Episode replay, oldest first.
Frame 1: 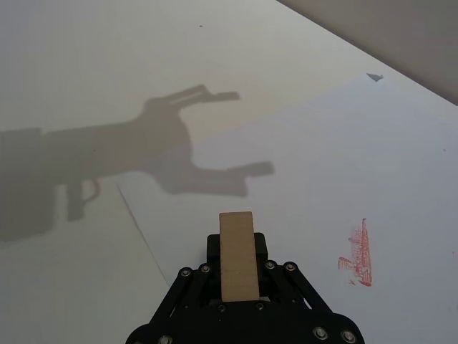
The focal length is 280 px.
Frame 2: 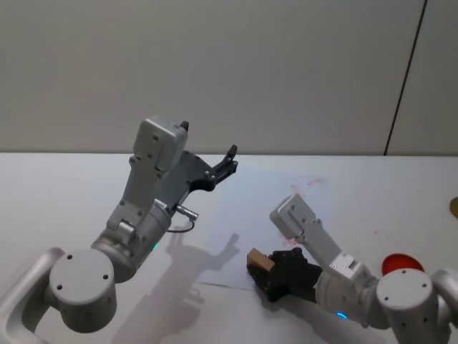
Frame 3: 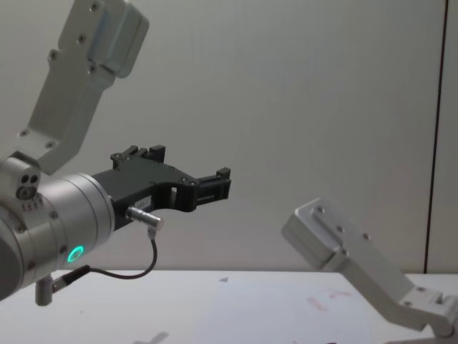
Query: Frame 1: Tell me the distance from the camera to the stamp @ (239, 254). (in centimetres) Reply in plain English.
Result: 14.1 cm.
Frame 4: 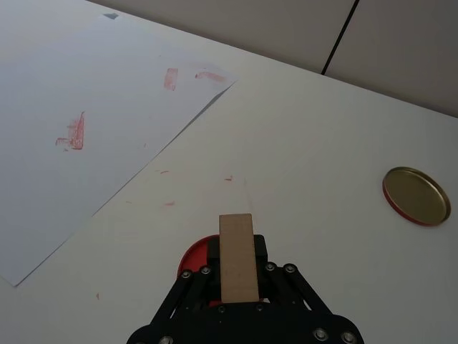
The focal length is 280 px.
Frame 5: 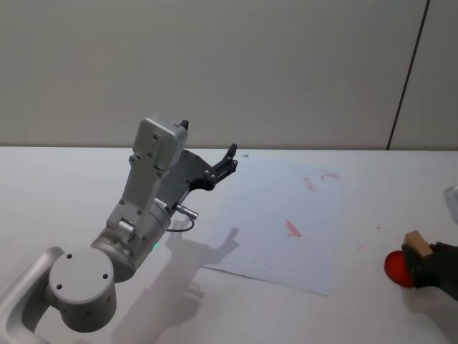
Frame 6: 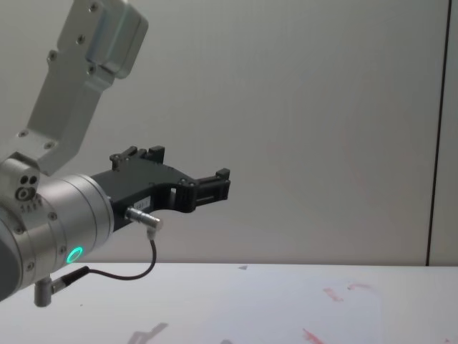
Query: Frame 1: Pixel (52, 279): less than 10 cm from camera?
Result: No
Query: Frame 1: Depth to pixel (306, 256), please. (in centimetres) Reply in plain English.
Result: It's roughly 17.7 cm from the lens.
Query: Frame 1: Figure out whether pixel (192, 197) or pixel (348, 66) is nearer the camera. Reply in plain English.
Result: It's pixel (192, 197).
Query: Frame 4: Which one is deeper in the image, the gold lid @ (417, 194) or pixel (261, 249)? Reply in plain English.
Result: The gold lid @ (417, 194) lies farther out.
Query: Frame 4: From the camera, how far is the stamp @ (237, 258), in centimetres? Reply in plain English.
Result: Approximately 14.0 cm.
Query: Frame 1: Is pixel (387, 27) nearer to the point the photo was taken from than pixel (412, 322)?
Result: No
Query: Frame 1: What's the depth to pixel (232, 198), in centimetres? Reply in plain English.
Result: That's 19.7 cm.
